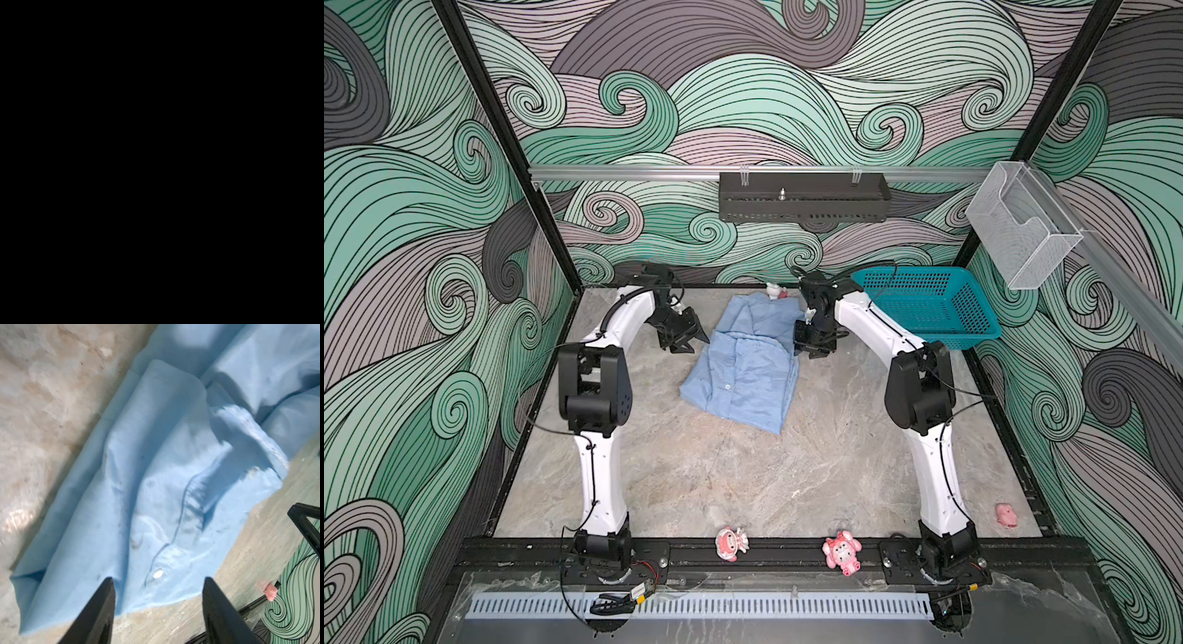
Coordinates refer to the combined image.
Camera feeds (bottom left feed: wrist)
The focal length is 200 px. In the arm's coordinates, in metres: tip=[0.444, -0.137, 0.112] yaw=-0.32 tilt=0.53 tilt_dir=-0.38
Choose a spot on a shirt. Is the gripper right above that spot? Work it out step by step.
Shirt: at (155, 474)
Going straight down, the gripper lands at: (111, 508)
Error right in the picture ≈ 0.028 m
Error up in the picture ≈ 0.026 m
Picture right, in the arm's axes = (cos(yaw), sin(yaw)) = (cos(-0.32), sin(-0.32)) = (0.949, -0.315)
Picture up, in the arm's axes = (-sin(yaw), cos(yaw)) = (0.315, 0.949)
Move = error right × picture right + error up × picture up = 0.028 × (0.949, -0.315) + 0.026 × (0.315, 0.949) = (0.035, 0.016) m
Target = tip + move = (0.444, -0.137) + (0.035, 0.016) = (0.479, -0.121) m
Distance to move = √(0.035² + 0.016²) = 0.038 m
Lined up (within 0.02 m)? 0.038 ≥ 0.02, so no
